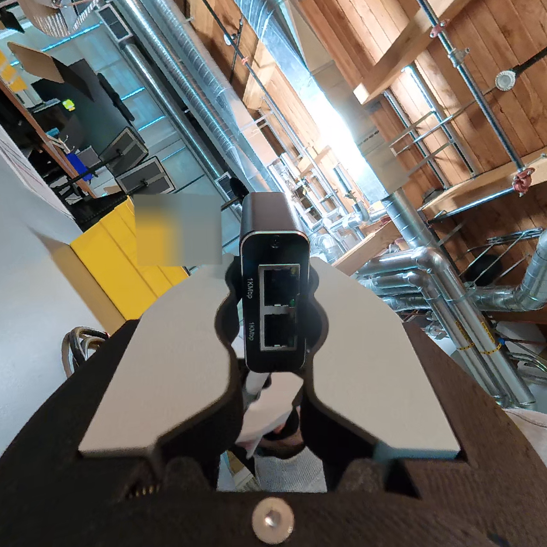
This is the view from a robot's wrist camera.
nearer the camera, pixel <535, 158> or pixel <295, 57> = pixel <535, 158>
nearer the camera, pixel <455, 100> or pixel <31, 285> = pixel <31, 285>
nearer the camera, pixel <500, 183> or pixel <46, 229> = pixel <46, 229>
